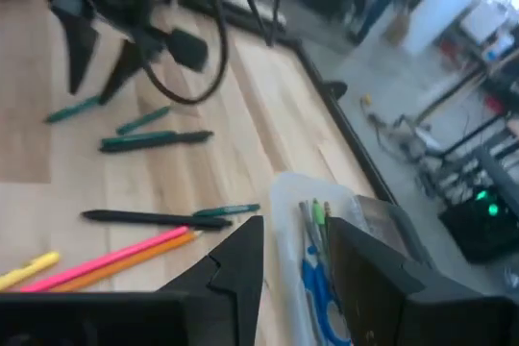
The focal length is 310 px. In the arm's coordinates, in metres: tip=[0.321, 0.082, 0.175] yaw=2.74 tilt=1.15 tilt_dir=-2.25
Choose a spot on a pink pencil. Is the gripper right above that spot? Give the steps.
Pink pencil: pixel (64, 277)
Spot straight below the gripper: (141, 342)
Error right in the image ≈ -0.068 m
Error up in the image ≈ 0.034 m
Image right, in the arm's axes = (cos(yaw), sin(yaw)) = (cos(2.74), sin(2.74)) = (-0.920, 0.391)
Image up, in the arm's axes = (-sin(yaw), cos(yaw)) = (-0.391, -0.920)
Move = error right × image right + error up × image up = -0.068 × (-0.920, 0.391) + 0.034 × (-0.391, -0.920) = (0.049, -0.058) m
Target = tip + move = (0.321, 0.082) + (0.049, -0.058) = (0.370, 0.024) m
Length of the move = √(0.049² + (-0.058)²) = 0.076 m
Lined up (within 0.02 m)? 0.076 ≥ 0.02, so no
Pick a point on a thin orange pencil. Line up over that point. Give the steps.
Thin orange pencil: pixel (86, 280)
Spot straight below the gripper: (141, 342)
Error right in the image ≈ -0.053 m
Error up in the image ≈ 0.036 m
Image right, in the arm's axes = (cos(yaw), sin(yaw)) = (cos(2.74), sin(2.74)) = (-0.920, 0.391)
Image up, in the arm's axes = (-sin(yaw), cos(yaw)) = (-0.391, -0.920)
Move = error right × image right + error up × image up = -0.053 × (-0.920, 0.391) + 0.036 × (-0.391, -0.920) = (0.035, -0.054) m
Target = tip + move = (0.321, 0.082) + (0.035, -0.054) = (0.356, 0.028) m
Length of the move = √(0.035² + (-0.054)²) = 0.064 m
Lined up before moving (within 0.02 m)? 0.064 ≥ 0.02, so no
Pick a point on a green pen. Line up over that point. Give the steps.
Green pen: pixel (233, 210)
Spot straight below the gripper: (141, 342)
Error right in the image ≈ 0.065 m
Error up in the image ≈ 0.145 m
Image right, in the arm's axes = (cos(yaw), sin(yaw)) = (cos(2.74), sin(2.74)) = (-0.920, 0.391)
Image up, in the arm's axes = (-sin(yaw), cos(yaw)) = (-0.391, -0.920)
Move = error right × image right + error up × image up = 0.065 × (-0.920, 0.391) + 0.145 × (-0.391, -0.920) = (-0.116, -0.108) m
Target = tip + move = (0.321, 0.082) + (-0.116, -0.108) = (0.205, -0.026) m
Length of the move = √((-0.116)² + (-0.108)²) = 0.158 m
Lined up before moving (within 0.02 m)? 0.158 ≥ 0.02, so no
